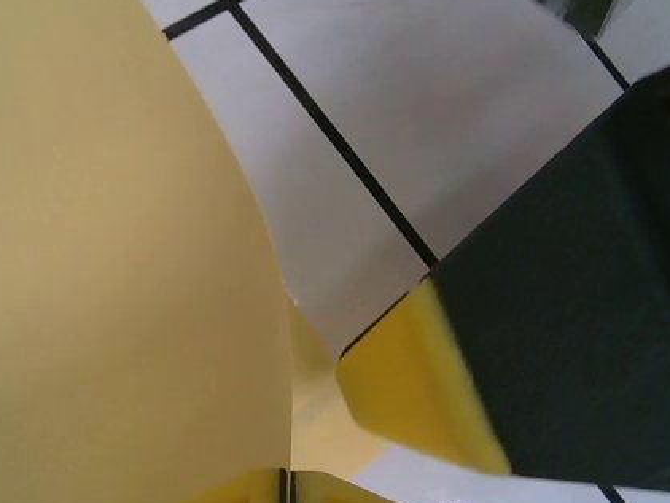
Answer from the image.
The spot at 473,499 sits one hundred sixty-two millimetres from the camera.
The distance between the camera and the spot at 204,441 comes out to one hundred forty-two millimetres.
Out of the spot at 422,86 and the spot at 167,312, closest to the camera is the spot at 167,312.
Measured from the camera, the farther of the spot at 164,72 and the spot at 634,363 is the spot at 164,72.
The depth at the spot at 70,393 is one hundred thirty-four millimetres.
